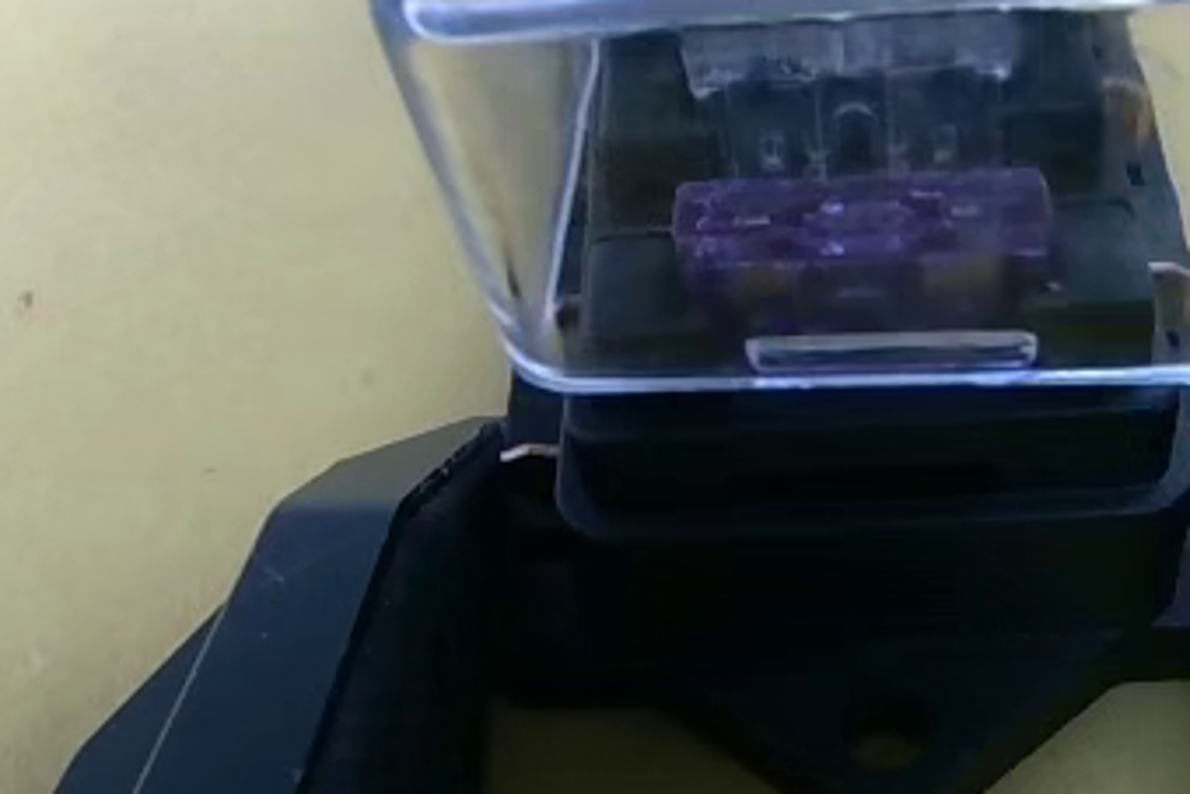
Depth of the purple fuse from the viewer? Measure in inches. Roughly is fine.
3 in

